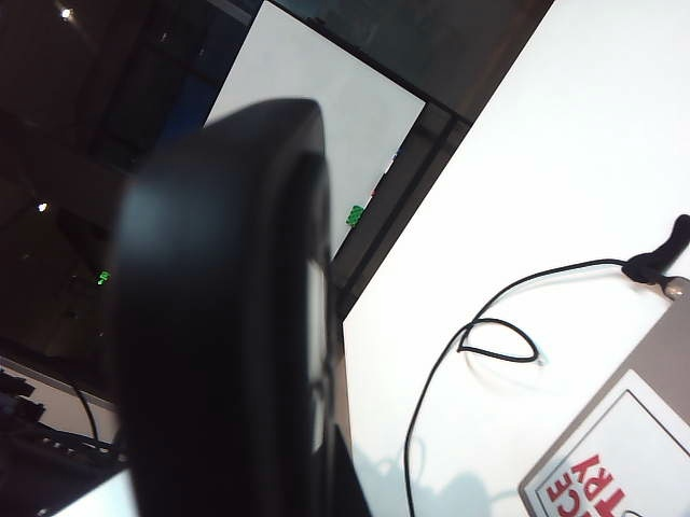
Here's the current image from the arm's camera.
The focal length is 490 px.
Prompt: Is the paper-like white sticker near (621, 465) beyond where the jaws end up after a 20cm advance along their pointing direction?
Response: Nope.

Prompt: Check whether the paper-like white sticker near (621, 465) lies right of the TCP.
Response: Yep.

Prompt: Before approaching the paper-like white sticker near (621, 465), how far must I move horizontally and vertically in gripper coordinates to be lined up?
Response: 13.5cm to the right and 12.5cm down.

